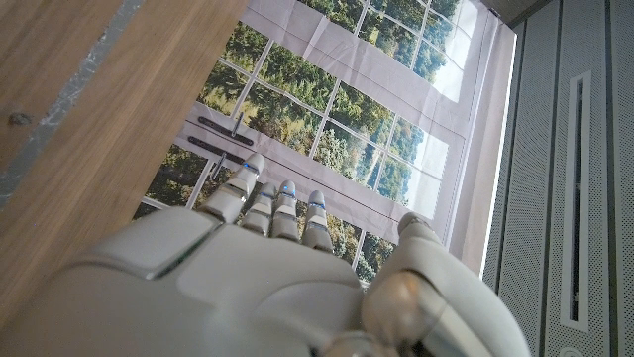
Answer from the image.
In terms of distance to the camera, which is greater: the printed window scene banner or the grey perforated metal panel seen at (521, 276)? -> The grey perforated metal panel is the more distant one.
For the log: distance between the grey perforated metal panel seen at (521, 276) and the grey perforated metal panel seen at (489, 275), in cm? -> Somewhere around 15.3 cm.
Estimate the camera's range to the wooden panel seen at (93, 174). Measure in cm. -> Looks like 28.0 cm.
